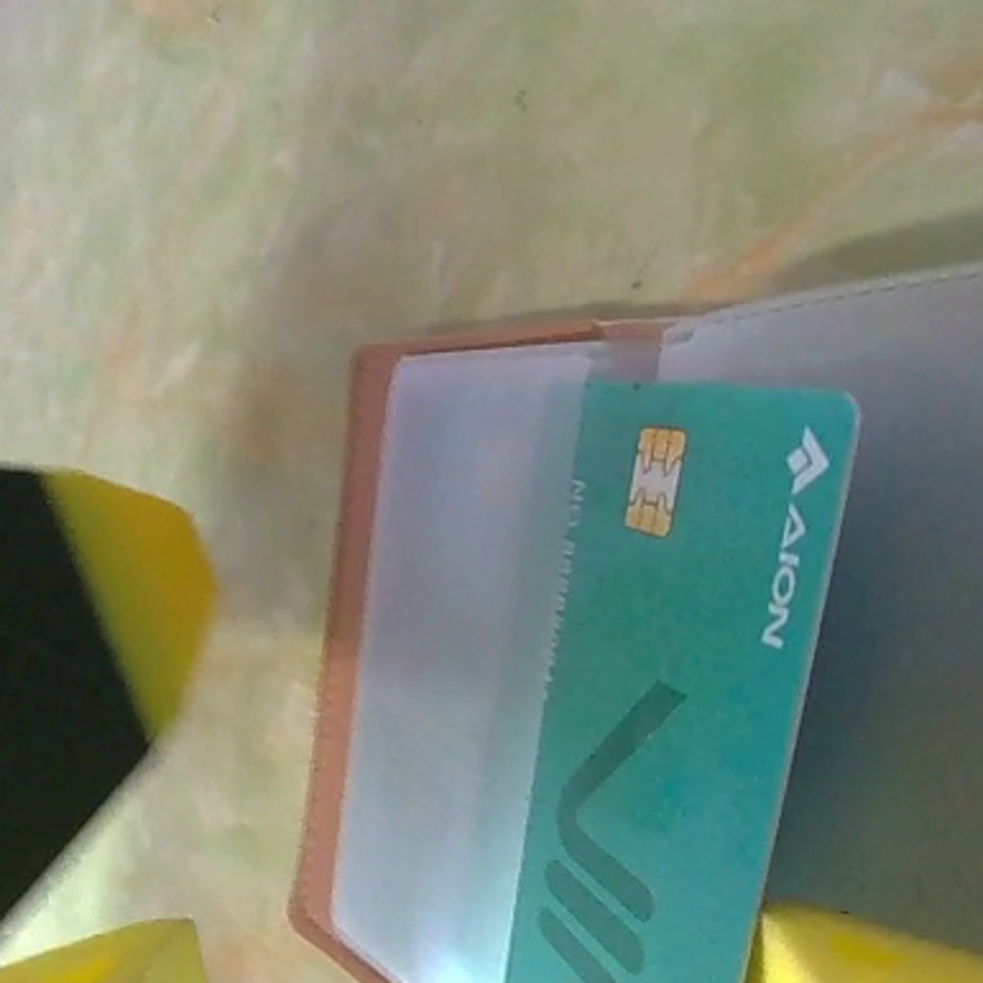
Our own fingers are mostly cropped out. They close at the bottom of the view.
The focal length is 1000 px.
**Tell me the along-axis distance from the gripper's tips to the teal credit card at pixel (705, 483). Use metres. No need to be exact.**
Close to 0.02 m.

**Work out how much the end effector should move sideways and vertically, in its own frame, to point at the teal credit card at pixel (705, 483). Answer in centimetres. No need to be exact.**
The gripper should go 2 cm to the right and 4 cm up.

